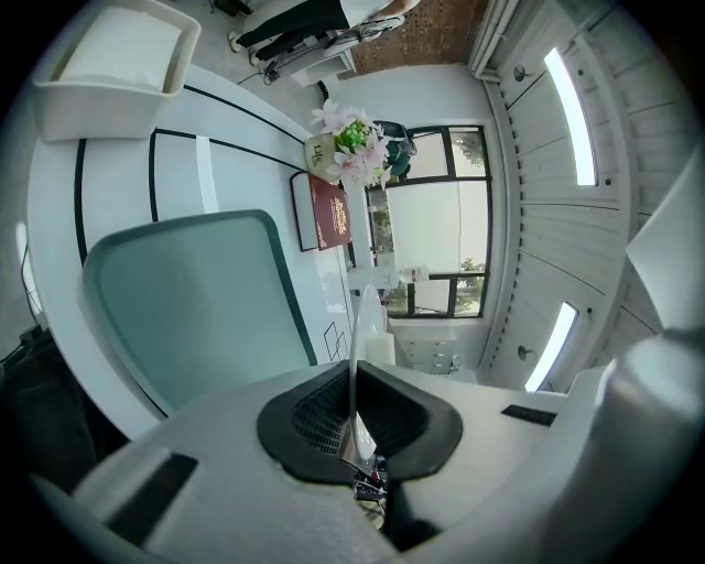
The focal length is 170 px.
depth to the point at (421,239) (m)	2.86
deeper of the point at (481,197) and the point at (243,283)	point at (481,197)
sensor-to-point at (241,177) distance (m)	0.19
viewer distance to the point at (452,314) (m)	3.17
the point at (353,210) z-depth (m)	2.70
depth reading for the point at (351,251) (m)	2.97
Euclidean the point at (353,210)–the point at (241,177) (m)	2.71
